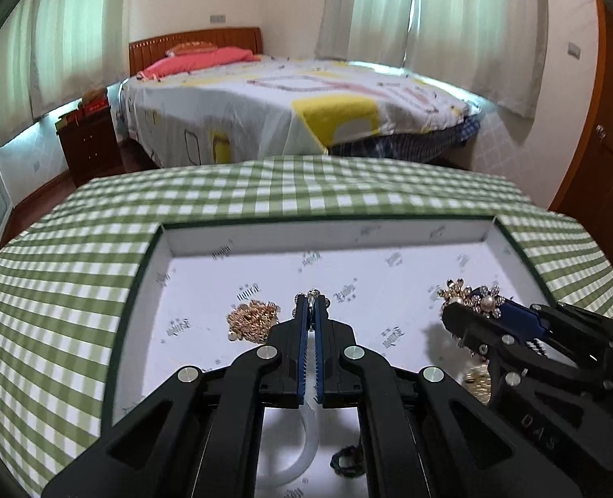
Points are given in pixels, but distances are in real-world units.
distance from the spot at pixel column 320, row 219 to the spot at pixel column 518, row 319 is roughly 161 mm
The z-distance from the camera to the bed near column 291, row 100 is 368 mm.
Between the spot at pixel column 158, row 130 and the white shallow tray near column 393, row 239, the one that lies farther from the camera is the spot at pixel column 158, row 130.
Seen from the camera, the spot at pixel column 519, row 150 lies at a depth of 1041 mm.
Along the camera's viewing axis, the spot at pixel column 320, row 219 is 200 mm out.
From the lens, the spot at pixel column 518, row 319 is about 101 mm away.
